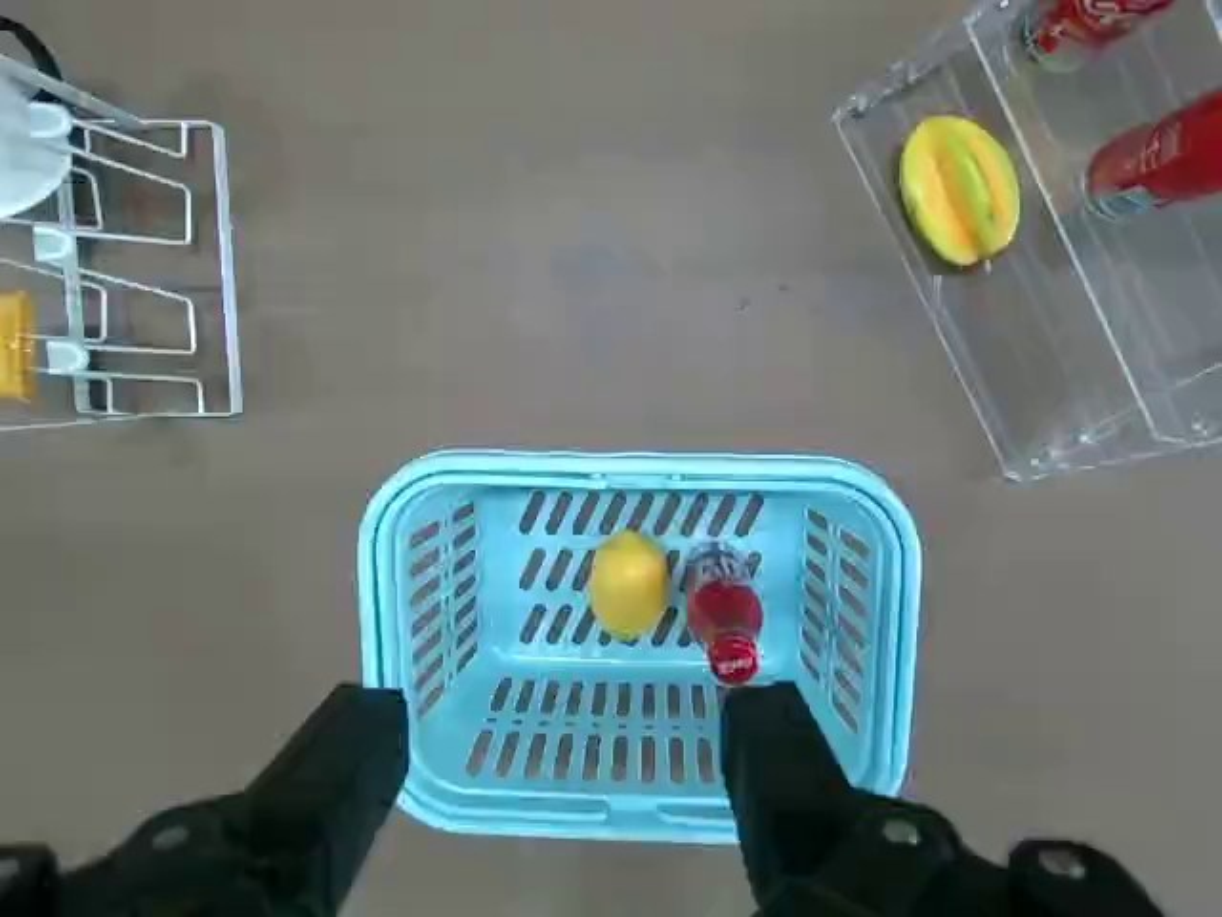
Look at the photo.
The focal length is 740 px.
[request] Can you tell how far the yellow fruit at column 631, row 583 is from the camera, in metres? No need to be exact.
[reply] Roughly 0.55 m.
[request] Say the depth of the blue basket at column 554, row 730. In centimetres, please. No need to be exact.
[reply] Its depth is about 53 cm.
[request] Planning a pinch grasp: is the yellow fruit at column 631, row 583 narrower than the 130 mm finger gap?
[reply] Yep.
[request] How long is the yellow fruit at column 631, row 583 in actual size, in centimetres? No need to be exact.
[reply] close to 8 cm
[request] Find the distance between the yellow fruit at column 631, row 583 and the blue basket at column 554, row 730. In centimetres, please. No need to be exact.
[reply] Roughly 12 cm in a straight line.
